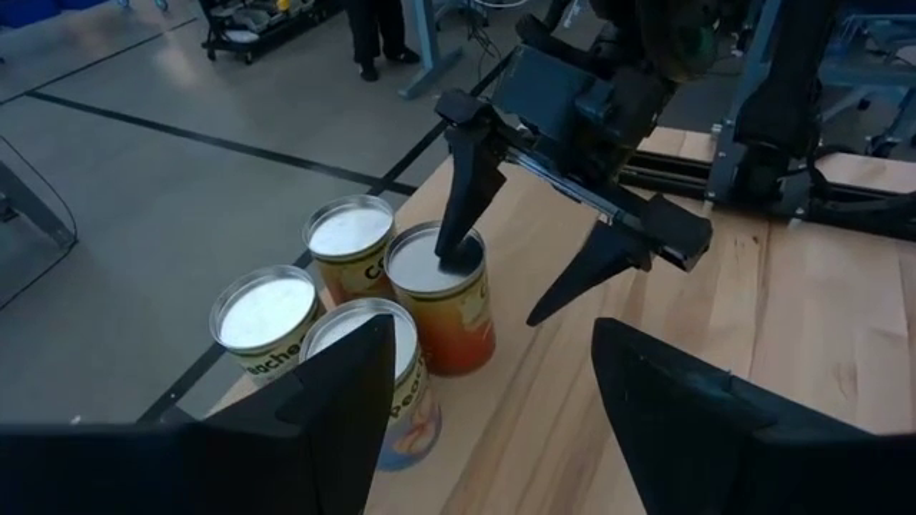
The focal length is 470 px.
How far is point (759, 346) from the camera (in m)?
0.51
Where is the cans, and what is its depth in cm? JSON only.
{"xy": [455, 326], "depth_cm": 31.6}
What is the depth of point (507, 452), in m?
0.45
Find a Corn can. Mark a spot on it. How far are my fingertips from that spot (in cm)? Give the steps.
Where the fingertips would meet: pixel (503, 342), depth: about 11.0 cm
Corn can: pixel (435, 292), depth: about 28.6 cm
Ahead = object depth - fingertip depth = 28.6 - 11.0 = 17.6 cm
Right of the fingertips: about -2.5 cm
Down from the fingertips: about 0.0 cm
Straight-line distance = sqrt(ahead^2 + right^2 + down^2) = sqrt(17.6^2 + (-2.5)^2 + 0.0^2) = 17.8 cm
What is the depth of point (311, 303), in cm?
28.9
